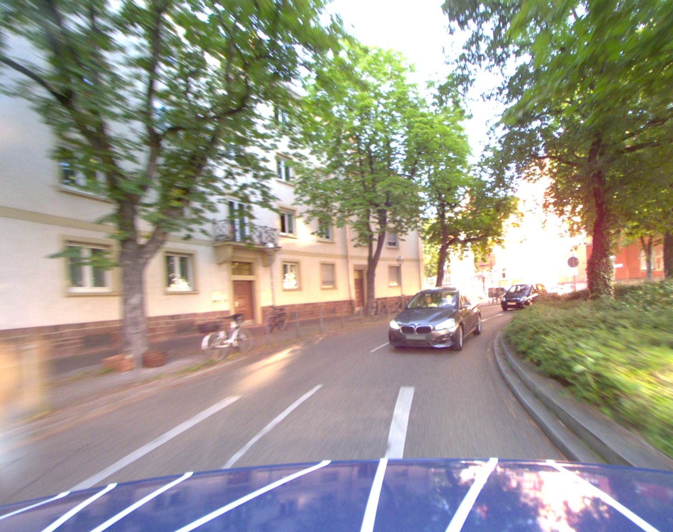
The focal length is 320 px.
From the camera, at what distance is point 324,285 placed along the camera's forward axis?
68.7ft

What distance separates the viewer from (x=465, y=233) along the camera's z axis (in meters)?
23.4

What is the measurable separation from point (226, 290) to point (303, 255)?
5.41 meters

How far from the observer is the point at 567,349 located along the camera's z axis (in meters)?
4.27

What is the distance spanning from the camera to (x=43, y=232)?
10307 millimetres

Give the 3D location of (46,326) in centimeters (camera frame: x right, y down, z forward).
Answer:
(-771, 170, 999)

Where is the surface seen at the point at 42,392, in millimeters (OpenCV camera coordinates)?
(-5529, 2453, 6943)

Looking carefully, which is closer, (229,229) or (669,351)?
(669,351)

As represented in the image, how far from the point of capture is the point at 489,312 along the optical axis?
702 inches

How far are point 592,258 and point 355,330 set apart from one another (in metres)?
9.37

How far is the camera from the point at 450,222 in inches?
844

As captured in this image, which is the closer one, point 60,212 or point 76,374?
point 76,374

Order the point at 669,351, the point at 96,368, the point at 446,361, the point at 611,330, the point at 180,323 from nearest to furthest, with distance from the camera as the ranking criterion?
the point at 669,351 < the point at 611,330 < the point at 446,361 < the point at 96,368 < the point at 180,323

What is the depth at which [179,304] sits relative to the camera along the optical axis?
44.6 ft

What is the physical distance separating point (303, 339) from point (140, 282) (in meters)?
5.60

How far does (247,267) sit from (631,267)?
127ft

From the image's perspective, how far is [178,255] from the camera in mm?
13837

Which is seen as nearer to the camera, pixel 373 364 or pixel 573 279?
pixel 373 364

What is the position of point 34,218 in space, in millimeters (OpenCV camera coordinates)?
(-7911, -1192, 10168)

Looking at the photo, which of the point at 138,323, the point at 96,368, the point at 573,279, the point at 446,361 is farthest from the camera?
the point at 573,279

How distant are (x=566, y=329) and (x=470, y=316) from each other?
370cm

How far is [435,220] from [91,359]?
61.6 ft

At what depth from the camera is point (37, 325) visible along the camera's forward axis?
9.84m
